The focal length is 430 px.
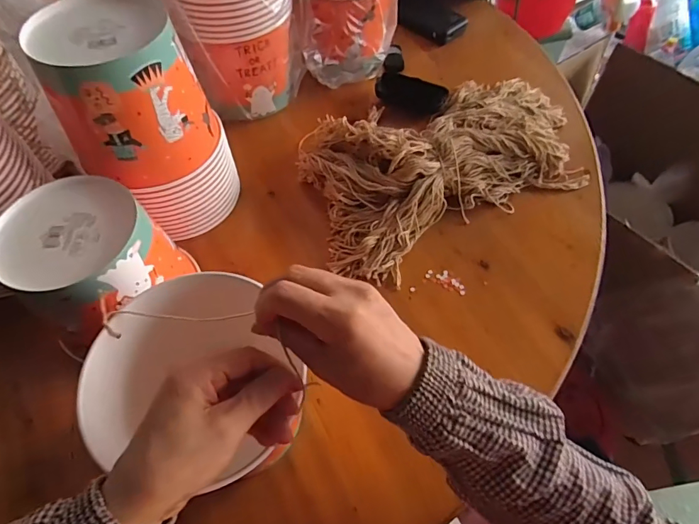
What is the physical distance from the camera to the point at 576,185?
58.9 centimetres

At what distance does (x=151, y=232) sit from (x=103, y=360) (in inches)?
5.35

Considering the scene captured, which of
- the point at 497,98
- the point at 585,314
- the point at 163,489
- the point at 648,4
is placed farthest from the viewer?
the point at 648,4

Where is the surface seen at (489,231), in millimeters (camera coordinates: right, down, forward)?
(180, -39, 553)

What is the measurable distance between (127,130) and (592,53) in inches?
36.31

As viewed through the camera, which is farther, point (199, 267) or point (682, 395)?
point (682, 395)

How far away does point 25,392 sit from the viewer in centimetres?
46.0

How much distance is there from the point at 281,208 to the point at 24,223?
0.279m

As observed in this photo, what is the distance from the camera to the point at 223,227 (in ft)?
1.840

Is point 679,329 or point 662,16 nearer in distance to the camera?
point 679,329

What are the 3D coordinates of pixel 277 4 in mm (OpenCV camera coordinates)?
(-90, -321, 555)

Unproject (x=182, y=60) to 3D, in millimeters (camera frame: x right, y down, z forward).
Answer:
(-165, -198, 436)

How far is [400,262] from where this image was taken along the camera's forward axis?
52.6 centimetres

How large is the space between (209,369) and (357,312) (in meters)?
0.098

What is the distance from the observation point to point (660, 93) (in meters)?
0.937

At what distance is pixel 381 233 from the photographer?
1.728ft

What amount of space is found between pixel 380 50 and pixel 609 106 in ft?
2.159

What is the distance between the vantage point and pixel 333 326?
24.0 centimetres

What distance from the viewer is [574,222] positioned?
557mm

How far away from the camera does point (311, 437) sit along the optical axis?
406 millimetres

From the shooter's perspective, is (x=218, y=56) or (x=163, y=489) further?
(x=218, y=56)

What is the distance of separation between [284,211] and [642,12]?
199.9 cm

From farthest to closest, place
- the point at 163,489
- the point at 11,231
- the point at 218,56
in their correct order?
1. the point at 218,56
2. the point at 11,231
3. the point at 163,489
